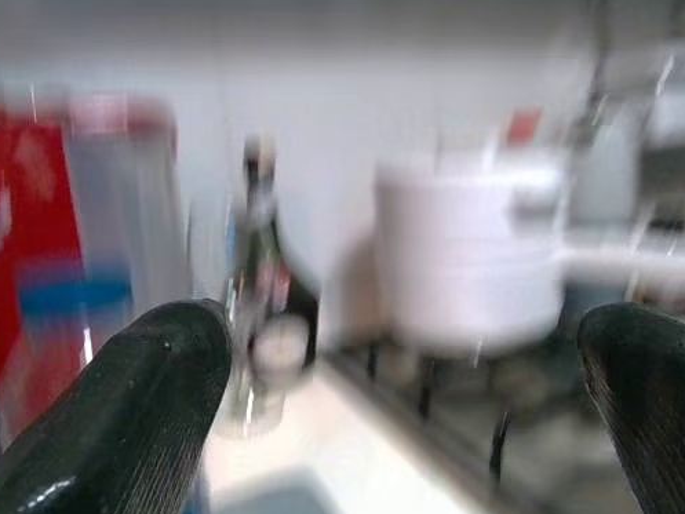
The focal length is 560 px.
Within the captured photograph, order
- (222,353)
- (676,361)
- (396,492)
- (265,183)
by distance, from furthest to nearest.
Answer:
(265,183) → (396,492) → (222,353) → (676,361)

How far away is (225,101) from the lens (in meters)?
0.601

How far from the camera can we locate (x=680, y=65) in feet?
2.621

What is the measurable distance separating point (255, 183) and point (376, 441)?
273 millimetres

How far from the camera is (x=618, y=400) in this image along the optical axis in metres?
0.086

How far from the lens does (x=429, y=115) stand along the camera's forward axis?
2.458ft

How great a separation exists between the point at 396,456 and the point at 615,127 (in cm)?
50.6

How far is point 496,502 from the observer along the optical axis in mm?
376

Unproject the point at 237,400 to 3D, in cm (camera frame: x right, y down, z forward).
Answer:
(-10.4, 14.2, 56.2)

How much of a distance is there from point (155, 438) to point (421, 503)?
379mm

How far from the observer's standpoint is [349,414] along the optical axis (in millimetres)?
537

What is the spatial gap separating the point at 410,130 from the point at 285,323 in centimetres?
31.7

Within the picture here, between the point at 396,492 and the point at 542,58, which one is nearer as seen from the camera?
the point at 396,492

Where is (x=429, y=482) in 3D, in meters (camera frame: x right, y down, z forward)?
(0.066, 0.171, 0.425)

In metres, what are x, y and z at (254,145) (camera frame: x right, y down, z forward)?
(-0.097, -0.122, 0.623)

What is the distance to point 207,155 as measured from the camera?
23.77 inches

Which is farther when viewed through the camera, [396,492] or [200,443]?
[396,492]

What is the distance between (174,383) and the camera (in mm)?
74

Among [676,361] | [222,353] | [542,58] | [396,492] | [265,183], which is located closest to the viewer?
[676,361]

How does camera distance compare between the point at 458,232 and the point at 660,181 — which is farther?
the point at 660,181

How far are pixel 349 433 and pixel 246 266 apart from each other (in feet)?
0.633

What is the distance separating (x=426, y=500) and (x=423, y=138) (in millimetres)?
480

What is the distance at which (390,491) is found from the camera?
0.421m
